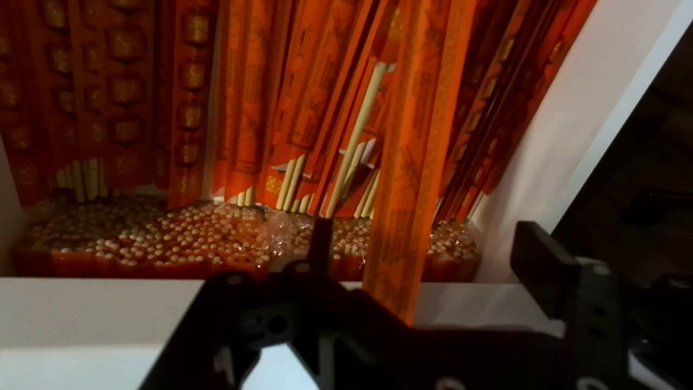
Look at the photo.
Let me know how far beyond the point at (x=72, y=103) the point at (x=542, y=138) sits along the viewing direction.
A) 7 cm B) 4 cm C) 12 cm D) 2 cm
B)
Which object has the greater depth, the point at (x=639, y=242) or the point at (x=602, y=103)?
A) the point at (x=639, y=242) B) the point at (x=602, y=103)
A)
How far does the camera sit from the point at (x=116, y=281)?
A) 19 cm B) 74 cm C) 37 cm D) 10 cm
A)
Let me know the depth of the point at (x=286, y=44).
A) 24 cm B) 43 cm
A)
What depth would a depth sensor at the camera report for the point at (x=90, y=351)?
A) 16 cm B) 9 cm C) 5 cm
A)
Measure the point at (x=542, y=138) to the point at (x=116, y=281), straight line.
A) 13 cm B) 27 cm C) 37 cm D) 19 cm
B)
